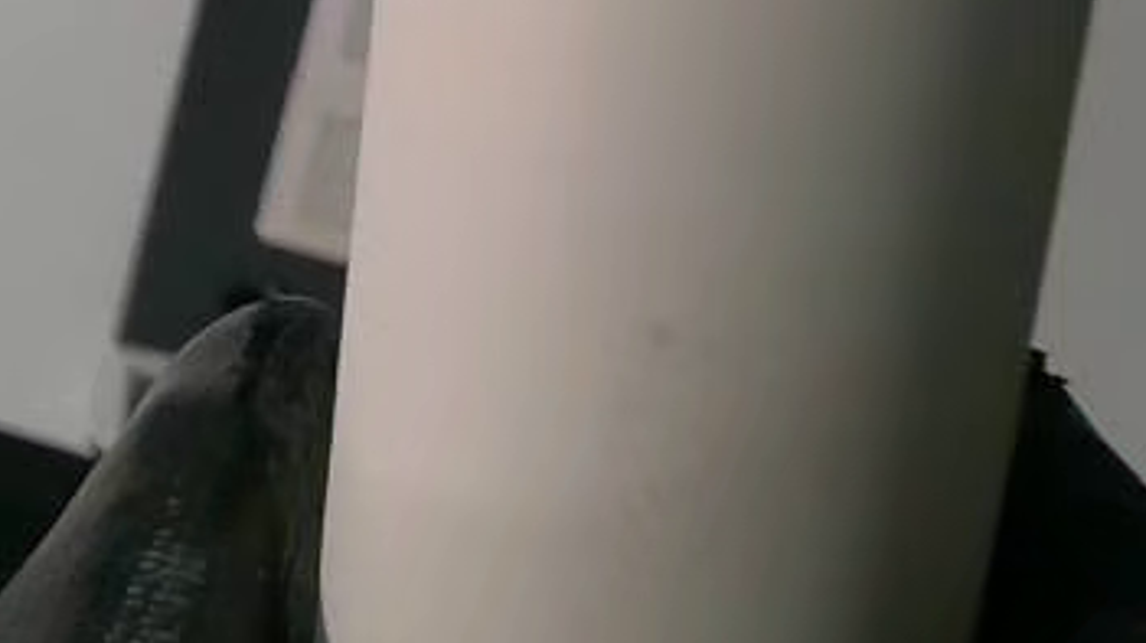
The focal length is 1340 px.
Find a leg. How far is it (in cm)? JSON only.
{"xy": [752, 96], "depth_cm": 5.7}
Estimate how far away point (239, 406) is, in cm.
7.2
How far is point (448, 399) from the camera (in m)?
0.061
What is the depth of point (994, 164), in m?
0.060
